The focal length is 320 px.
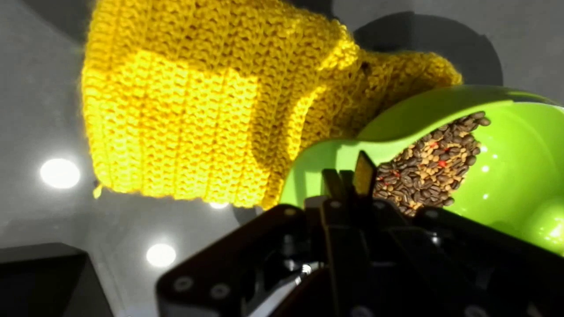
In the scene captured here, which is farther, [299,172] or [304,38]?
[304,38]

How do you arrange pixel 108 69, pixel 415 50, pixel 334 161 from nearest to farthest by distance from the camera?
1. pixel 334 161
2. pixel 108 69
3. pixel 415 50

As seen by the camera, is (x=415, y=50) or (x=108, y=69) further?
(x=415, y=50)

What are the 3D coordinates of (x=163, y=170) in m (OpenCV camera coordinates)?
(-0.090, 0.009, 0.244)

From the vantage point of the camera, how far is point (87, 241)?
0.980ft

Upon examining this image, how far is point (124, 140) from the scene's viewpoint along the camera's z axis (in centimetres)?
22.6

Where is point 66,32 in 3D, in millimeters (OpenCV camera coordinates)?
(-143, -84, 214)

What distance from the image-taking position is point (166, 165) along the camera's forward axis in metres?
0.243

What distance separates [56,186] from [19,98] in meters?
0.075

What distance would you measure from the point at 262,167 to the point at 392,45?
0.141 meters

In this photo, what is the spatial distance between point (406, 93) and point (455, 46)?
0.069 m

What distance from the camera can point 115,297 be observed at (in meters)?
0.339

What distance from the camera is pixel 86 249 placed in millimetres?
303

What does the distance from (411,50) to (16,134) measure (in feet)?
1.016

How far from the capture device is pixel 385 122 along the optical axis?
0.208 meters

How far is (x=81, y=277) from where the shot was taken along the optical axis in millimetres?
293

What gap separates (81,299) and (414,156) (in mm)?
320

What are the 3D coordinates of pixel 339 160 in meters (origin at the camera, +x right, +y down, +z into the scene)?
(0.032, 0.001, 0.181)

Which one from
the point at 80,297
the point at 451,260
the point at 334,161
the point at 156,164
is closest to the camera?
the point at 451,260

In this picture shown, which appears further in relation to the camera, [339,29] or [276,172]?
[276,172]

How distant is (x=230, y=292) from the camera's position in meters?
0.084

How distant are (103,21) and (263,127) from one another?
0.394 feet

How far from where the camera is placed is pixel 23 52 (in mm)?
216
